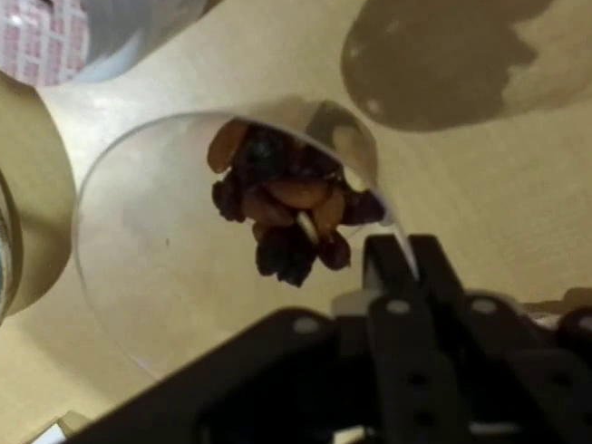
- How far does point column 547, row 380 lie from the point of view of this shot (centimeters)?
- 9.9 centimeters
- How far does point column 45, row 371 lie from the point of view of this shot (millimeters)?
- 368 millimeters
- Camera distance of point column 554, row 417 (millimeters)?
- 91 millimeters
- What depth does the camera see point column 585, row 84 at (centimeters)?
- 24.3 centimeters
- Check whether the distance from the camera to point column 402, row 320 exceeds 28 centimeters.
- no
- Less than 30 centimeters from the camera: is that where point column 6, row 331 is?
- no
